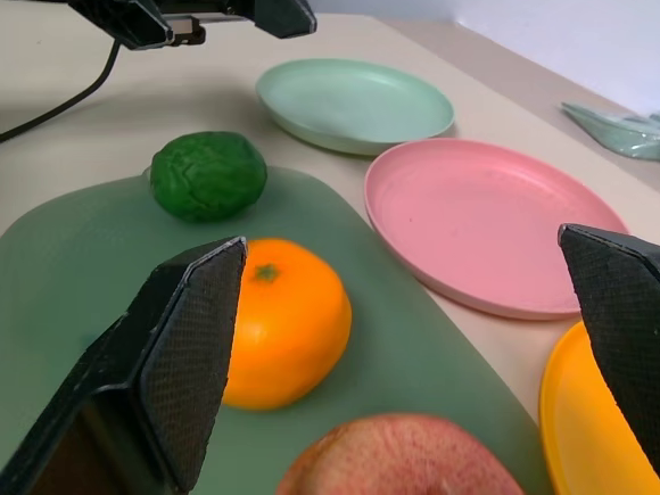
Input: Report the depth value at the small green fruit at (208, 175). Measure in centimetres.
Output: 26 cm.
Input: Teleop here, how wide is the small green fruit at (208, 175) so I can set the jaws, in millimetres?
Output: 69 mm.
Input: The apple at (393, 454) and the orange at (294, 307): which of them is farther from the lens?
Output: The orange.
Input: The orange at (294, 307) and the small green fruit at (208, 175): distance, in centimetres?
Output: 12 cm.
